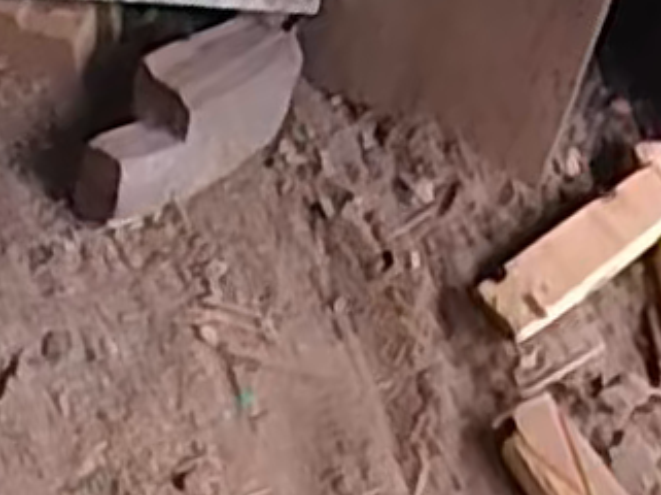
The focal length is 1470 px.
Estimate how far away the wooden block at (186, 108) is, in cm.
86.3
